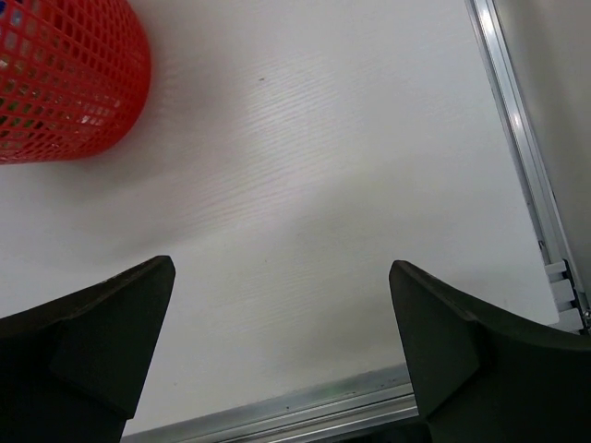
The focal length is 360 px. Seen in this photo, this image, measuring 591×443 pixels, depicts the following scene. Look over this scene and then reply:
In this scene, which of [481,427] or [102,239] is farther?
[102,239]

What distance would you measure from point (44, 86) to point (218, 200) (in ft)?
0.546

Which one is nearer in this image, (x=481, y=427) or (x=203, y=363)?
(x=481, y=427)

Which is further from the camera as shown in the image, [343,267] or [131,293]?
[343,267]

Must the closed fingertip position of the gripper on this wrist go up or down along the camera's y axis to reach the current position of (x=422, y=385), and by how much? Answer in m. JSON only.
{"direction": "down", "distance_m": 0.033}

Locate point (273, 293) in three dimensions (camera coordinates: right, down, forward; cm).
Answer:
(-2.2, 6.5, 35.5)

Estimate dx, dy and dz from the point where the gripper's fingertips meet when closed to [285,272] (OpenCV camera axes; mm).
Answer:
(-3, 28, 202)

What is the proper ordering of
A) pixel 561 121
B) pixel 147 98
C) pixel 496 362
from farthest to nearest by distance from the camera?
pixel 147 98 > pixel 561 121 > pixel 496 362

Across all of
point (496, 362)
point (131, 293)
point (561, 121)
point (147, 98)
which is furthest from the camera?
point (147, 98)

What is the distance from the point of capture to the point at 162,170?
354mm

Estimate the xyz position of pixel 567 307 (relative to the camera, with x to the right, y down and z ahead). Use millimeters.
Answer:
(258, 77, 339)

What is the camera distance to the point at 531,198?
0.339 metres

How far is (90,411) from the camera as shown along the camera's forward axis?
0.091 m

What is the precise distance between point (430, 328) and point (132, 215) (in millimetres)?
331

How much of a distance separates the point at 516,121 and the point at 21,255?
1.679ft

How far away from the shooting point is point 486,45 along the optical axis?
1.058 ft

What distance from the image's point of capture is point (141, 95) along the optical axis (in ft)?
1.104

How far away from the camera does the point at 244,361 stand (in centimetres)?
36.4

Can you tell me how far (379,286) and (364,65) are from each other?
0.673ft

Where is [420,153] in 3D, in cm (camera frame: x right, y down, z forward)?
(11.4, -6.7, 32.9)

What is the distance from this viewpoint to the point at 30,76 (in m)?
0.204

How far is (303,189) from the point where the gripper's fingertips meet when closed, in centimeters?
20.0

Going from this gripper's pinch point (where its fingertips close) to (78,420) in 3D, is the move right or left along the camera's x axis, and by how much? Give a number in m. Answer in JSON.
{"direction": "left", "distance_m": 0.046}

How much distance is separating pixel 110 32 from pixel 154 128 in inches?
3.89

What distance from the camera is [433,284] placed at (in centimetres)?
11.1

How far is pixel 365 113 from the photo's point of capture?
13.00 inches

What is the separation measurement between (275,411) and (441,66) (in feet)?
1.211
